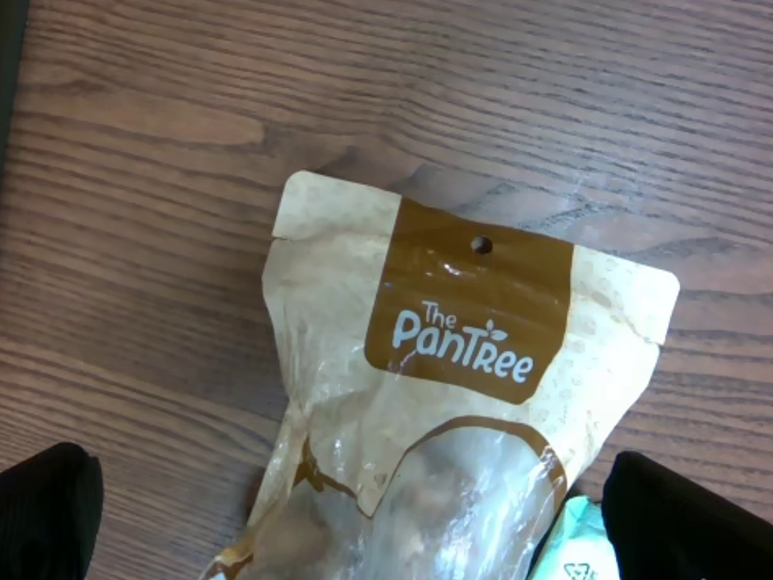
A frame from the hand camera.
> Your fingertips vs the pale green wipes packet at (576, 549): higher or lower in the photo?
Higher
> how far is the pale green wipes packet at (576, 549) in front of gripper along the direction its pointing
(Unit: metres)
~0.068 m
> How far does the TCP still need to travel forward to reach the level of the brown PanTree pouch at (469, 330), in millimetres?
~87 mm
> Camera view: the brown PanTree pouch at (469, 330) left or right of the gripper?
Right
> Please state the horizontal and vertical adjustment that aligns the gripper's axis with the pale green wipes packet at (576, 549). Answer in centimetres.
Right by 8.9 cm, down by 10.7 cm
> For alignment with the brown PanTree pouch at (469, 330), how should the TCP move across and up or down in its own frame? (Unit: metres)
Right by 0.043 m, down by 0.021 m
